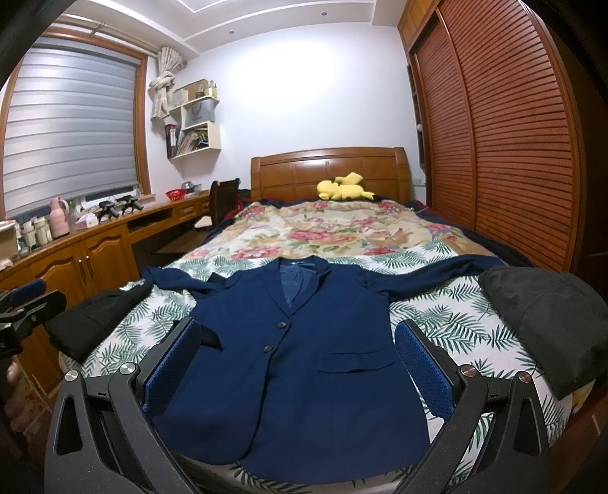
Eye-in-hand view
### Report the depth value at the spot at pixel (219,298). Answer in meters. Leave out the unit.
0.582

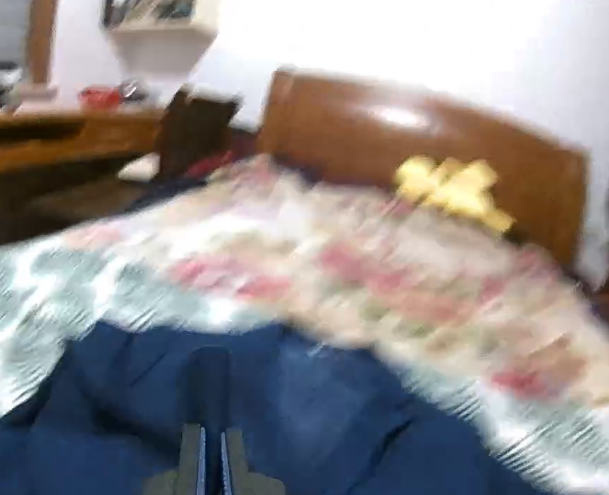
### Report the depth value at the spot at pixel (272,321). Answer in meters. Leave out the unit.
0.614

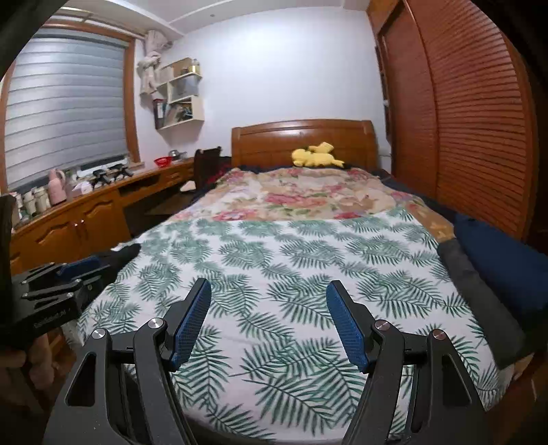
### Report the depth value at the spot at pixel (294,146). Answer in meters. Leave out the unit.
1.929

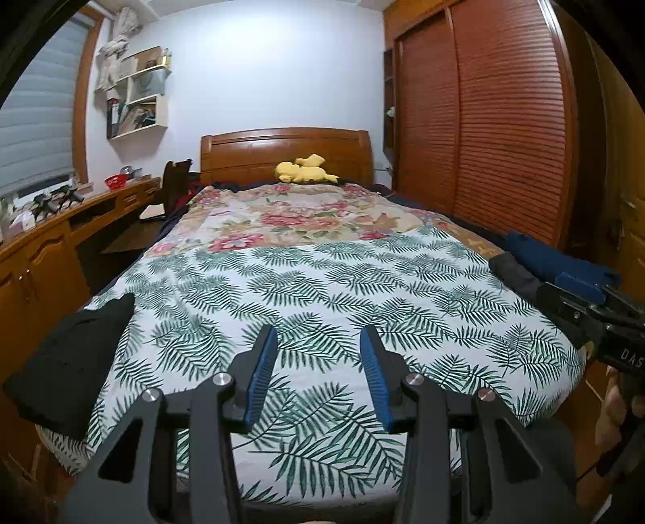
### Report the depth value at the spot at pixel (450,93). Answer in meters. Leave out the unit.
0.986

